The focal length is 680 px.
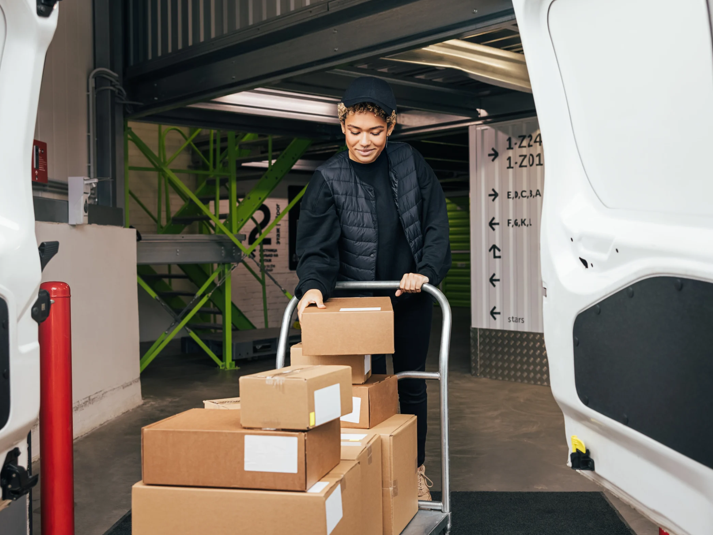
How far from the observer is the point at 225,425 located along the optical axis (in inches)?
69.8

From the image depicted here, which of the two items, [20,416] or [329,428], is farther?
[329,428]

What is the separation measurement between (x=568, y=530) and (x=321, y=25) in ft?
9.86

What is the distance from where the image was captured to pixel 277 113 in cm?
628

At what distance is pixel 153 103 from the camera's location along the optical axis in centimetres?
546

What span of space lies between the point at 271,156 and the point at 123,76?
3.57 meters

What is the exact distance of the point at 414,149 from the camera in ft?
8.76

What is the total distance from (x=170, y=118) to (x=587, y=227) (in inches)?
217

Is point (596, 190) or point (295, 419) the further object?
point (295, 419)

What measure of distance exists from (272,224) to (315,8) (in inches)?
154

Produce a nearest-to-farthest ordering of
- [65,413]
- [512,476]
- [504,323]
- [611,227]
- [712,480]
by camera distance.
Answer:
[712,480] < [611,227] < [65,413] < [512,476] < [504,323]

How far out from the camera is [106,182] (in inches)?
216

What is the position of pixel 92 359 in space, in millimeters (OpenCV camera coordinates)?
(-1810, 634, 4771)

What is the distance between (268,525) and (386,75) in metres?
4.46

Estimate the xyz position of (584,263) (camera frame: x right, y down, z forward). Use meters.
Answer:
(0.49, -0.01, 1.44)

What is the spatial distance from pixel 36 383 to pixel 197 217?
684 cm

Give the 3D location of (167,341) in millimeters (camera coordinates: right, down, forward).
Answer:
(-1863, 732, 6846)

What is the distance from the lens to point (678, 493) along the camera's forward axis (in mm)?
1189

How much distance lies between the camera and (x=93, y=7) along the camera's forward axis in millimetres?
5430

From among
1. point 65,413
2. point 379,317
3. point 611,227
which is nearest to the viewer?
point 611,227

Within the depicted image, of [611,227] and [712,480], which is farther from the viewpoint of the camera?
[611,227]

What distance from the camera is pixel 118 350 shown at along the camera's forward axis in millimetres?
5224

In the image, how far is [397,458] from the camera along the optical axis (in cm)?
223
